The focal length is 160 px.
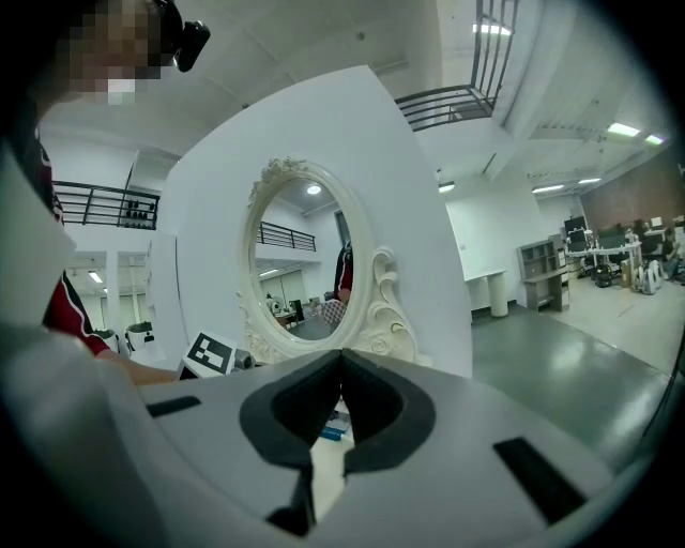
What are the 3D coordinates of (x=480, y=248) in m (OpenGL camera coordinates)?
(2.501, 0.423, -2.412)

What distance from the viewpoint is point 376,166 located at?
1.319 ft

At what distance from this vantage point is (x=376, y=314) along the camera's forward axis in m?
0.380

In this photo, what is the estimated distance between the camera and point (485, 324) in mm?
2026

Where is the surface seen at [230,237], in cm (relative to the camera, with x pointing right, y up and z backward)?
(-51.6, 16.1, -64.6)

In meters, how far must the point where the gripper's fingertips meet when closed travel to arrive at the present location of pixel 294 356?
0.464

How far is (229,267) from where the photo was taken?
2.143ft

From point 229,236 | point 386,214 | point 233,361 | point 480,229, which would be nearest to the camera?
point 233,361

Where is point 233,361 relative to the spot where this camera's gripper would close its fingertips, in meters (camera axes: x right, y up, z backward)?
(-0.143, -0.070, -0.074)

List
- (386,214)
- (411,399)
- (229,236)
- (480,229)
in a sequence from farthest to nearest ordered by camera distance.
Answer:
(480,229) > (229,236) > (386,214) > (411,399)

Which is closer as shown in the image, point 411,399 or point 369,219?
point 411,399

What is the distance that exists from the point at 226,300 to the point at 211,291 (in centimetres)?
18.7

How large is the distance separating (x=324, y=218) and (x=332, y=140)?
0.889 ft

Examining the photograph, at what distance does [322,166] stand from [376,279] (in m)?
0.370

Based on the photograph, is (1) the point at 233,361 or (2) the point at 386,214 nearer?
(1) the point at 233,361

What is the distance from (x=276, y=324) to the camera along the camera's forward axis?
571 mm

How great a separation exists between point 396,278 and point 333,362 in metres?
0.333

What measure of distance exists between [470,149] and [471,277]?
2136 millimetres

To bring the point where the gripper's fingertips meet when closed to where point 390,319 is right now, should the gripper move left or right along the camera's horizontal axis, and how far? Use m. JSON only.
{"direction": "right", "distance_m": 0.121}

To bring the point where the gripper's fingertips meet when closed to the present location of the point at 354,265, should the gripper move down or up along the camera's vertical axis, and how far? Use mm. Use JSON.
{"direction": "up", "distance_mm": 68}

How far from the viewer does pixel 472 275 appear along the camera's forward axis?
2.475 metres

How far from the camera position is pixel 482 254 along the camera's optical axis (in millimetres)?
2398

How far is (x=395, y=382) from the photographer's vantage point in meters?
0.066

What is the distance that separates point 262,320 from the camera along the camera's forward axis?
56.6 cm

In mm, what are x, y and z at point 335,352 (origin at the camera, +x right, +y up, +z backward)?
(-5, -54, -102)

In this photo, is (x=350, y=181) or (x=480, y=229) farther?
(x=480, y=229)

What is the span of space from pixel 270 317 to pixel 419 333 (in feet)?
1.701
